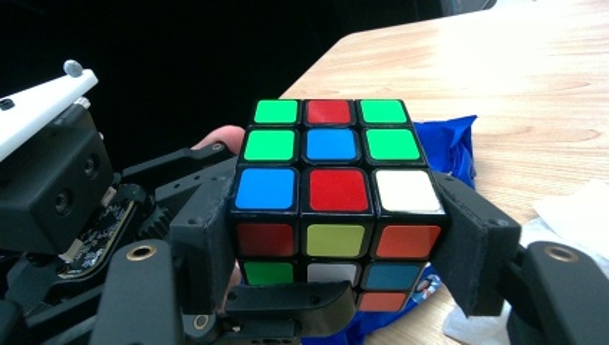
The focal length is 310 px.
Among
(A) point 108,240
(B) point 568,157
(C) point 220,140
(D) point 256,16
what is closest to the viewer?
(A) point 108,240

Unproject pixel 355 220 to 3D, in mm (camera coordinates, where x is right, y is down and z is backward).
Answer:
(13, 12, -77)

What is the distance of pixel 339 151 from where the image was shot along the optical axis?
93mm

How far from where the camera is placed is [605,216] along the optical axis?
0.611ft

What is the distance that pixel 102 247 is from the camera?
11.8 cm

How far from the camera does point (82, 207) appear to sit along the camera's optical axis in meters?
0.11

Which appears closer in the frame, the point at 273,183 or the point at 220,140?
the point at 273,183

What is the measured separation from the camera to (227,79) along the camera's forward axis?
105.9 cm

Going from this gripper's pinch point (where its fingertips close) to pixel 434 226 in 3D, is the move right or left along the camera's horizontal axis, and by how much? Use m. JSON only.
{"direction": "right", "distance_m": 0.024}

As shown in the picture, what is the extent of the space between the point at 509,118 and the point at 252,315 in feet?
0.92

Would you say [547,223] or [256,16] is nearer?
[547,223]

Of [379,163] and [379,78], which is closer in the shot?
[379,163]

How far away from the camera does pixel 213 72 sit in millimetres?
1023

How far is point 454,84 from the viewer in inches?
13.47

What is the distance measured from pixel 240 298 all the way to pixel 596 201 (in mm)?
225

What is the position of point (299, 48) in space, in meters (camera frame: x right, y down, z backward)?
(-0.014, -0.504, -1.252)

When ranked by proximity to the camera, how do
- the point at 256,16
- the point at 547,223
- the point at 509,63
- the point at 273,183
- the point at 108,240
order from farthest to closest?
the point at 256,16 > the point at 509,63 > the point at 547,223 > the point at 108,240 > the point at 273,183

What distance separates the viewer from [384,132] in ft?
0.32

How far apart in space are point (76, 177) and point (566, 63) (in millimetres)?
385

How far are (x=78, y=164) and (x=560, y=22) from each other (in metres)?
0.45

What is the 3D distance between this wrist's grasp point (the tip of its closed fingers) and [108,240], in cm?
8.7

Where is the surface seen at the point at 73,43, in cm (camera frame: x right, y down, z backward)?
(-57.1, -32.3, -77.0)

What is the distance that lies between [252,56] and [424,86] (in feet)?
2.87

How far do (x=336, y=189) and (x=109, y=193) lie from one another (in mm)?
106

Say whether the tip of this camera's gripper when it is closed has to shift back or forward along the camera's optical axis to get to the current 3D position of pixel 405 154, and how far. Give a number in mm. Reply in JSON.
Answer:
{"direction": "back", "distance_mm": 20}

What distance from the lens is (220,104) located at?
104.6cm

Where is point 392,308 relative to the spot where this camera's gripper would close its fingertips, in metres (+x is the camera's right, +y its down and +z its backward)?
(0.024, 0.042, -0.002)
